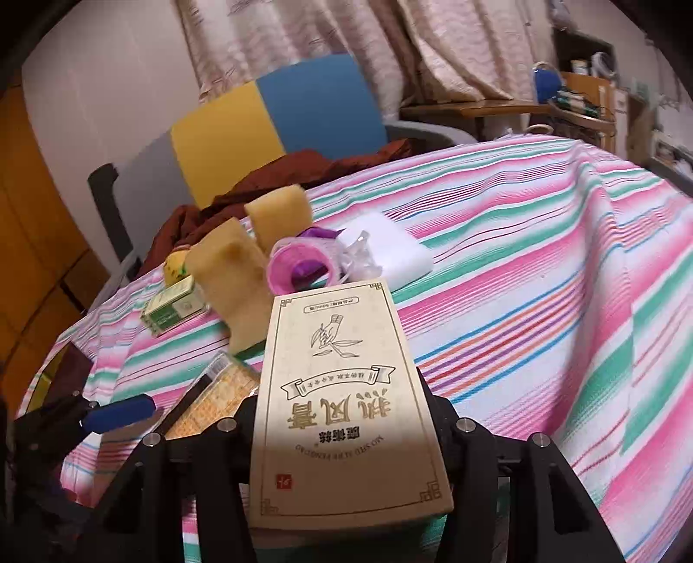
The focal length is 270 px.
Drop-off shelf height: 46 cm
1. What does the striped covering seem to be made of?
Fabric
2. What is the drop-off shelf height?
The drop-off shelf height is 46 cm.
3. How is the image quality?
The image is a bit soft, with the background blurrier than the box in front.
4. Please give distance of the chair at pixel (277, 130) from the beige box at pixel (347, 402). Measure in centimeters.
95.2 cm
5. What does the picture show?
A gripper holds a beige box with Chinese characters over a striped cloth where several small items are lying.
